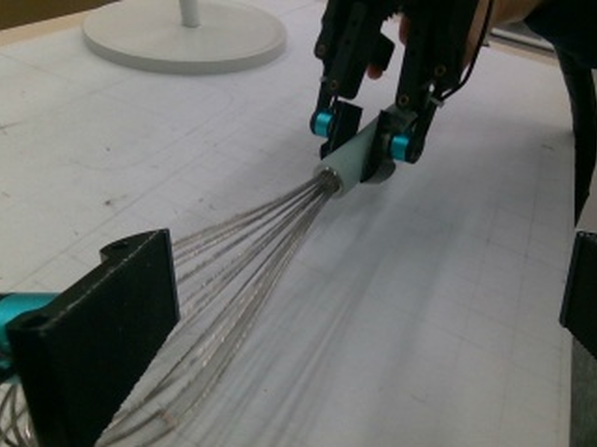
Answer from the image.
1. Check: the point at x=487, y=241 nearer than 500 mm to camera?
yes
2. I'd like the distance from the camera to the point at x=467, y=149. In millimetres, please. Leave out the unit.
325
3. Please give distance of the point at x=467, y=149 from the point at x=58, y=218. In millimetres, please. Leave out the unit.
292
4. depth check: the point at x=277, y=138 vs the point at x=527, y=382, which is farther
point at x=277, y=138
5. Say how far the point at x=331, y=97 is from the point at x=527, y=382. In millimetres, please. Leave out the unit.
181
